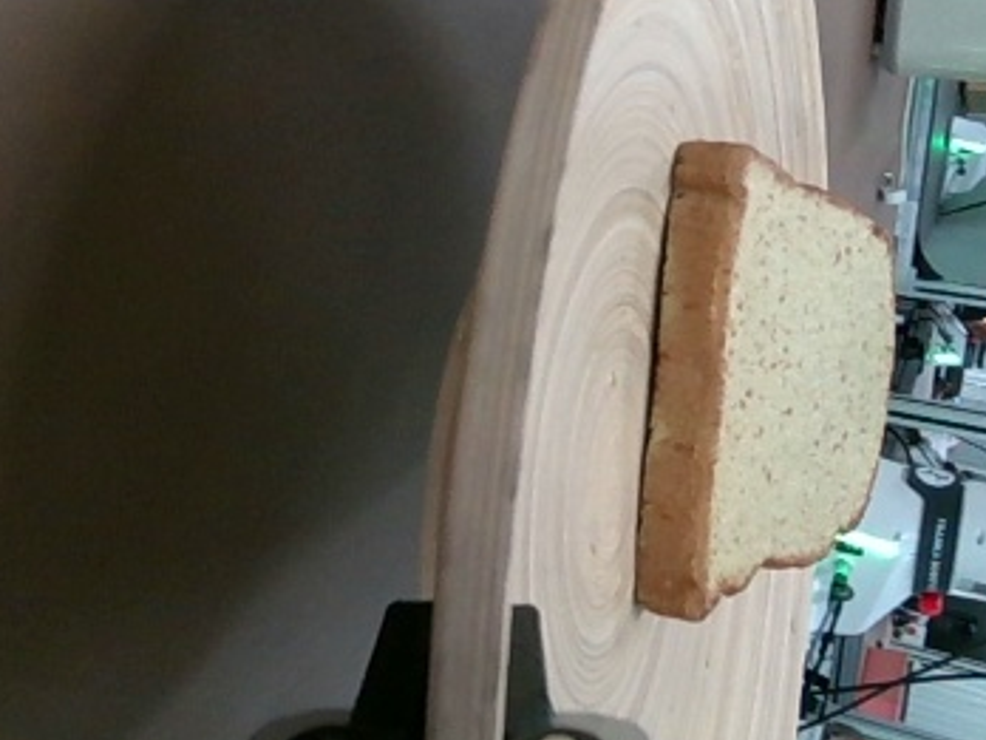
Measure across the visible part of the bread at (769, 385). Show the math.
Physical size ≈ 9.1 cm
Edge pixels: (752, 580), (789, 174)
Apparent size = √((789 - 752)² + (580 - 174)²) = 408 px
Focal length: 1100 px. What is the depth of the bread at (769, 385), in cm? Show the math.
Depth = focal length × physical size / apparent size = 1100 × 9.1 / 408 = 24.5 cm
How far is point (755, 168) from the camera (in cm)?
22.2
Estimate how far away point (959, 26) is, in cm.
107.6
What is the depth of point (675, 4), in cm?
21.1
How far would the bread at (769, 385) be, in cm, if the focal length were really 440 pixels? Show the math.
Depth = focal length × physical size / apparent size = 440 × 9.1 / 408 = 9.8 cm
